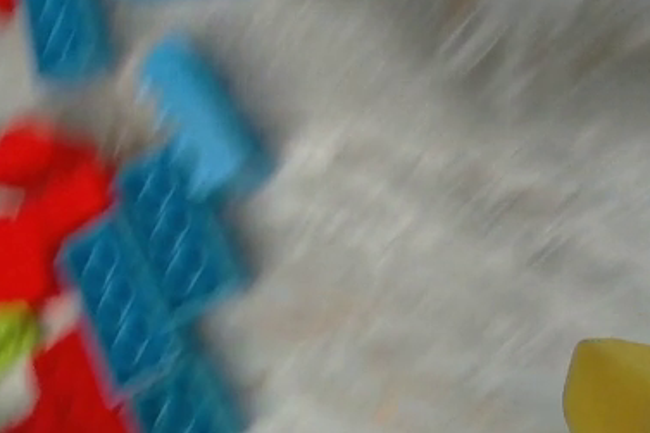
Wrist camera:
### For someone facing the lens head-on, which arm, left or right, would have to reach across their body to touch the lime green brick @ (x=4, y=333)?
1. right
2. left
2

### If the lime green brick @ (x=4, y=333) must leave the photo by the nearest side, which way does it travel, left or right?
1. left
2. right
1

